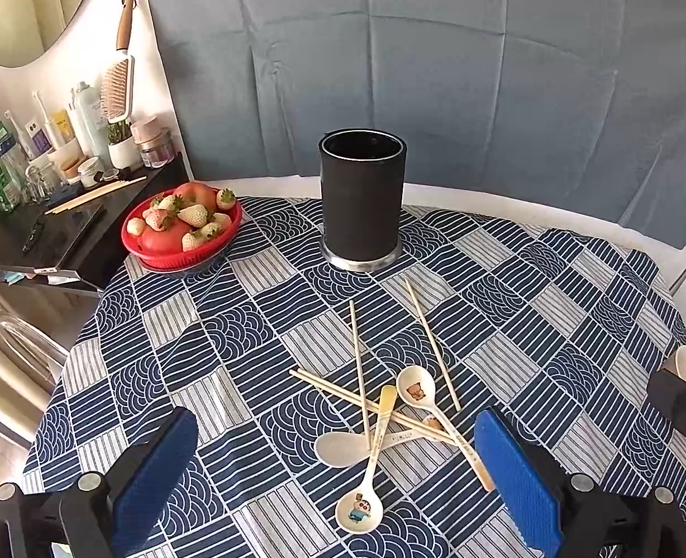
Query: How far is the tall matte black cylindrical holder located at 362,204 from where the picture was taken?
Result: 39.8cm
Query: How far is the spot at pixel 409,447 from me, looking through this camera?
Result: 29.8cm
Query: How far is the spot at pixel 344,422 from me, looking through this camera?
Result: 31.6cm
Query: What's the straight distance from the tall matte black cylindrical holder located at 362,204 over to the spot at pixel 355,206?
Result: 0.9cm
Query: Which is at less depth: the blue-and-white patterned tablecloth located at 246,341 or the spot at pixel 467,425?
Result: the spot at pixel 467,425
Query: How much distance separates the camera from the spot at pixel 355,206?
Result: 40.0cm
